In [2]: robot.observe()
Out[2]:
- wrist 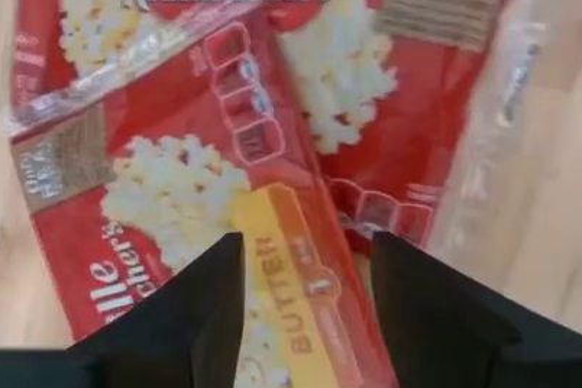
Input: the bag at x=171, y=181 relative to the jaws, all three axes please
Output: The fingertips need to go 1.6 in left, 0.1 in up and 1.4 in forward.
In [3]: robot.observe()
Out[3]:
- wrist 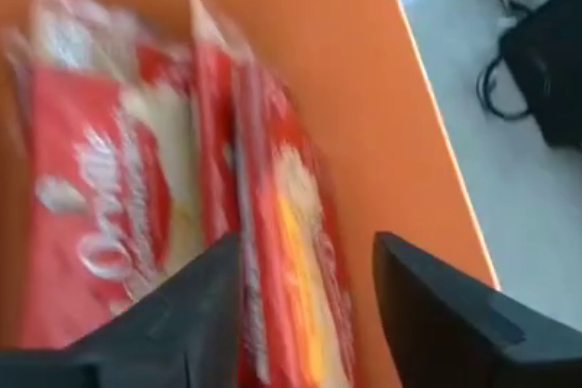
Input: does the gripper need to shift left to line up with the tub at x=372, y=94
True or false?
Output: False
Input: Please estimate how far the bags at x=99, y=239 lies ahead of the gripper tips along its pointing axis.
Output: Around 1.9 in to go.
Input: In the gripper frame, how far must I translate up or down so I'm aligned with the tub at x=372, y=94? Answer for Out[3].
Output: 0.5 in up in the tool frame.
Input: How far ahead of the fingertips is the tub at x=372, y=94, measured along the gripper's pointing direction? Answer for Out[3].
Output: Approx. 4.7 in.
